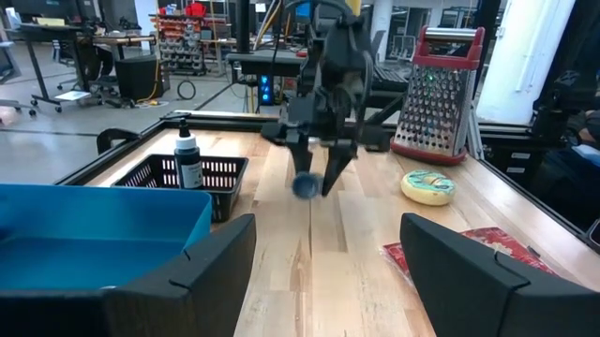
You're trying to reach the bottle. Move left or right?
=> left
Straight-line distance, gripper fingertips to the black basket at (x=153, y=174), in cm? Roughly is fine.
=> 42 centimetres
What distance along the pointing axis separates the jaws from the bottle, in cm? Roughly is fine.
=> 30 centimetres
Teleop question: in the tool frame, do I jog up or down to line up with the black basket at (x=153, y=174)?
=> down
